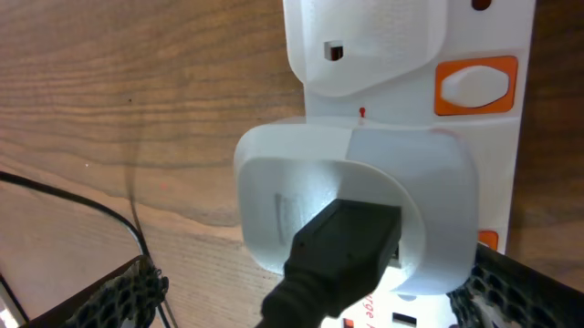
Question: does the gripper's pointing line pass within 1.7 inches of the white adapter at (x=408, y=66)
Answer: No

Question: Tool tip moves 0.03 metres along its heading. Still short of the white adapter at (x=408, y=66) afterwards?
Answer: No

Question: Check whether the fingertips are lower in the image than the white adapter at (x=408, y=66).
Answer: Yes

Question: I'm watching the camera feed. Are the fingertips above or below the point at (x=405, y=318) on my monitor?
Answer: Above

